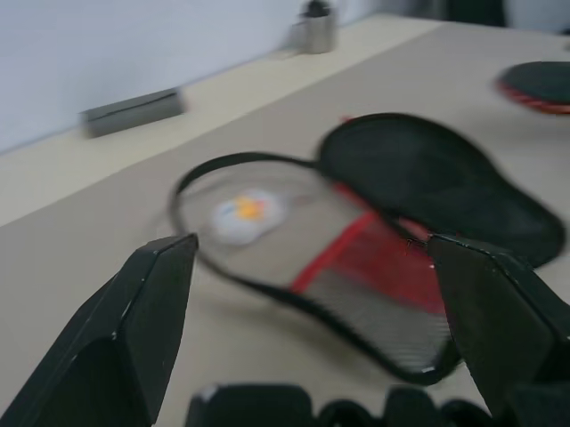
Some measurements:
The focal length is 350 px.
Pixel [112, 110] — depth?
roughly 53.3 cm
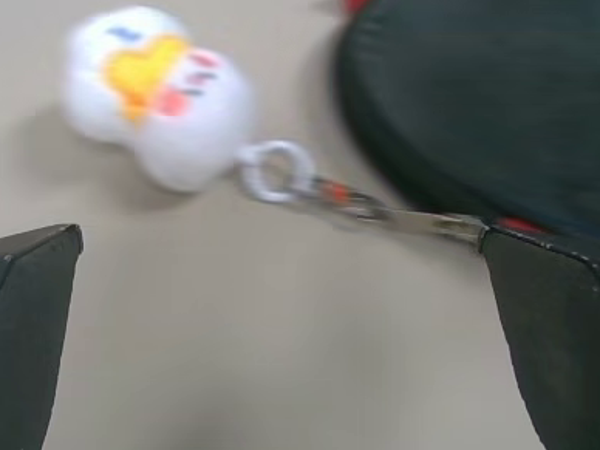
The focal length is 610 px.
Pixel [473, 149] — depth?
roughly 20.1 cm
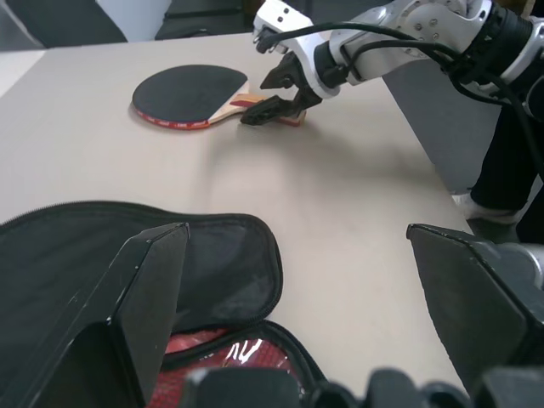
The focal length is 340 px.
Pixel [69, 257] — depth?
roughly 29.4 cm
